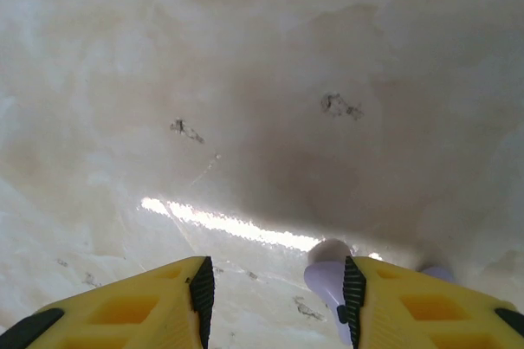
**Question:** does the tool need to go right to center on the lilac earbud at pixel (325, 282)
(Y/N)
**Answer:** Y

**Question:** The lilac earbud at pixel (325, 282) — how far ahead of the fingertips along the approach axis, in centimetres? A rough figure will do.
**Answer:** 1 centimetre

